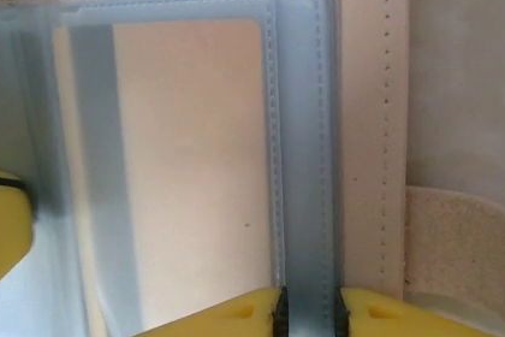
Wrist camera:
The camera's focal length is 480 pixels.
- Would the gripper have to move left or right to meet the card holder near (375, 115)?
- Right.
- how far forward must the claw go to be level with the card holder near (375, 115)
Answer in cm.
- 1.0 cm.
